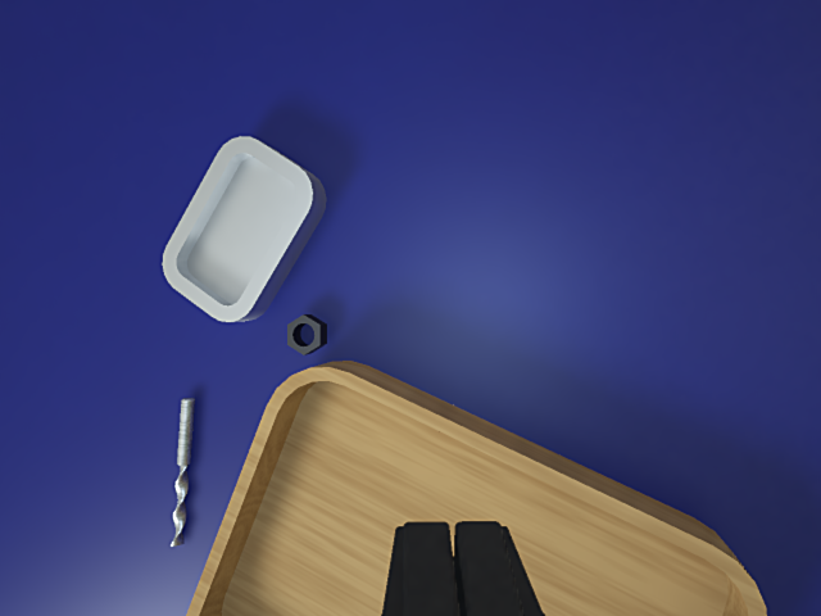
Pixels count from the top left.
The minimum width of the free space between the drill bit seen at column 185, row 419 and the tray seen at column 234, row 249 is 4.5 centimeters.
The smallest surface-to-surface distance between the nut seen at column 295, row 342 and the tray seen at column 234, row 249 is 1.6 centimeters.
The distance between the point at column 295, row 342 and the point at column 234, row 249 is 5.3 centimeters.
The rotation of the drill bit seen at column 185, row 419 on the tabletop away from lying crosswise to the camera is 85 degrees.
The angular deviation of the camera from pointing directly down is 14 degrees.
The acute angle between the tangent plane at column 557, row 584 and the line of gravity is 90 degrees.
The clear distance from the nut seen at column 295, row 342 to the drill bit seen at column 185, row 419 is 6.0 centimeters.
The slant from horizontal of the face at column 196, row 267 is 1 degree.
